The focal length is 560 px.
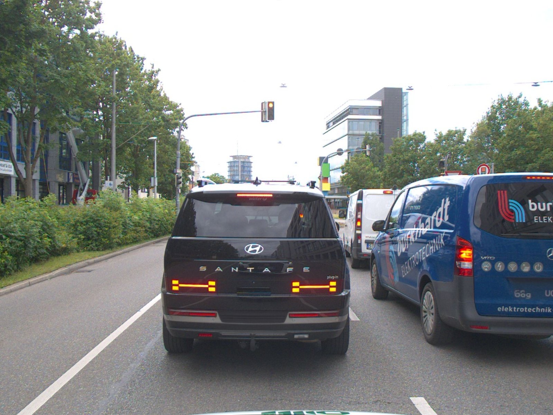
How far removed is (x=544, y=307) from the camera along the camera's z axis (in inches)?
215

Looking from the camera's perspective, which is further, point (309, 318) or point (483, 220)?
point (483, 220)

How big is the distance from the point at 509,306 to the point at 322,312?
6.35 ft

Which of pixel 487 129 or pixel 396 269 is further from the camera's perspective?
pixel 487 129

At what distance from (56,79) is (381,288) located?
21032 mm

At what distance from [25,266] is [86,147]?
3169 cm

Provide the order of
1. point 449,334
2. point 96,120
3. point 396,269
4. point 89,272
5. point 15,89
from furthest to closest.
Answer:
1. point 96,120
2. point 15,89
3. point 89,272
4. point 396,269
5. point 449,334

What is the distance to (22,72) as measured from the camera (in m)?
24.8

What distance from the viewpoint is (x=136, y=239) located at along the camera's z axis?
21295mm

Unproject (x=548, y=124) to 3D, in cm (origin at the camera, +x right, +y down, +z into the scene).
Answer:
(2135, -622, 4377)

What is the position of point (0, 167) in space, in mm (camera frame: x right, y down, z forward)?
(-16086, -2221, 32512)

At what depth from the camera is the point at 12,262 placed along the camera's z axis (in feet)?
38.7

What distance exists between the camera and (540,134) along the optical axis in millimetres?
43695

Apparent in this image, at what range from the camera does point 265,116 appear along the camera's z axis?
28259mm

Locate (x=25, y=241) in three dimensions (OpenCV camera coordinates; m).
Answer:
(-5.66, 0.74, 12.57)

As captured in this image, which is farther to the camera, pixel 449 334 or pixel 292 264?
pixel 449 334

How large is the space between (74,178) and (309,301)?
4398 cm

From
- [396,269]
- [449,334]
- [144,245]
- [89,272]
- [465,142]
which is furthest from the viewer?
[465,142]

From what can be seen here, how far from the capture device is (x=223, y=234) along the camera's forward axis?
4.98m

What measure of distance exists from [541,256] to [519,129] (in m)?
43.8

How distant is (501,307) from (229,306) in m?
2.68

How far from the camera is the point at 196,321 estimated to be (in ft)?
16.1

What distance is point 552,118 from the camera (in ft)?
151
